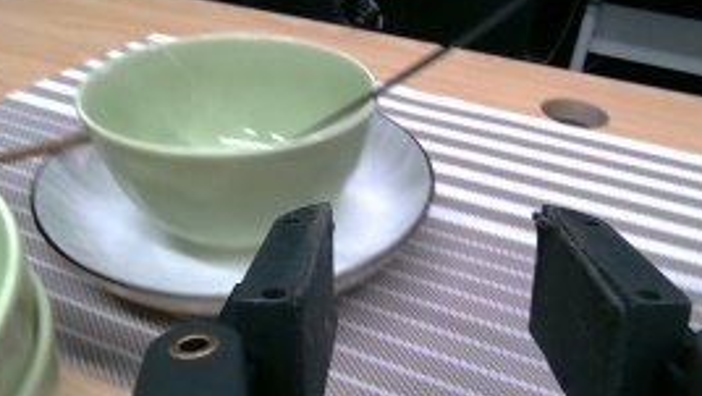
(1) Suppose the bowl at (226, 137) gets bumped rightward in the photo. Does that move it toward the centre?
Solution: yes
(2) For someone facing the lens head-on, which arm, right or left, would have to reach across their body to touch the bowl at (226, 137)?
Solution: left
